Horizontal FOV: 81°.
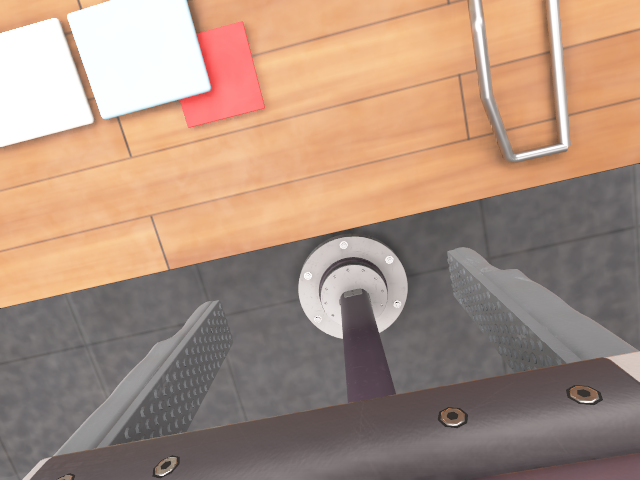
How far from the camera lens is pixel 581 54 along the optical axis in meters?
0.40

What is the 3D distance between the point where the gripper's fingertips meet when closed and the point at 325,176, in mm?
270

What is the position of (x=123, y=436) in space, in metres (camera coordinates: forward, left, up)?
(0.101, 0.052, -0.052)

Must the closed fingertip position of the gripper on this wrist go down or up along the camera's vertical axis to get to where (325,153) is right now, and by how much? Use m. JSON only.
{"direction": "up", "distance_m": 0.127}

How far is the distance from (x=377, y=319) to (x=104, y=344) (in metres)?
0.98

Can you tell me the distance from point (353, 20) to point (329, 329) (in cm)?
102.4

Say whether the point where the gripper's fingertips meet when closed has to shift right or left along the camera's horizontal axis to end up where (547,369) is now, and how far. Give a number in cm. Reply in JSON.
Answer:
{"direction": "right", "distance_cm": 3.3}

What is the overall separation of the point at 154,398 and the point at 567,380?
0.11m

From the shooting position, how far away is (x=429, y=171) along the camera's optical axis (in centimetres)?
42.9

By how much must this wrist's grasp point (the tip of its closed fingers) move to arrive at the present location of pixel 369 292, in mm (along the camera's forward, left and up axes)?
(987, -146, -135)

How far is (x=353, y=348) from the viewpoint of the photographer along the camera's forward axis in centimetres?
82.4

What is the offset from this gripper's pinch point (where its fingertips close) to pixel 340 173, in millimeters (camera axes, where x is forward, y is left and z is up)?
(249, -16, 105)

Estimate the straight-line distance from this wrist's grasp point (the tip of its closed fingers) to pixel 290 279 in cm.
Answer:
111.0

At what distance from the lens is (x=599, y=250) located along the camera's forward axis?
1236 millimetres

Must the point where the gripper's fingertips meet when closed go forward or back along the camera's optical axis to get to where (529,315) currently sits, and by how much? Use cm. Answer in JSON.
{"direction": "back", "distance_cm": 7.7}

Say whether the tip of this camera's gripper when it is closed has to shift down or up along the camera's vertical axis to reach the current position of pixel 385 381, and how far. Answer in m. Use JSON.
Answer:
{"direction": "down", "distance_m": 0.231}

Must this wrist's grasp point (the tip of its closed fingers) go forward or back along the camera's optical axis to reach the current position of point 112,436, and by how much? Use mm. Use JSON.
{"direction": "back", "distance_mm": 85}

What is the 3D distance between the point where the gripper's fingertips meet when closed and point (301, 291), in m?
1.07

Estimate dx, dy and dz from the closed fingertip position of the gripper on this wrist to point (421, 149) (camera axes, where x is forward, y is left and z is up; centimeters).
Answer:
(24.1, -10.7, 13.0)

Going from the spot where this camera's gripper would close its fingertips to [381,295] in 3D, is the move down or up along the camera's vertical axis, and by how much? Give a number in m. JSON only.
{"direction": "down", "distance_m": 0.144}
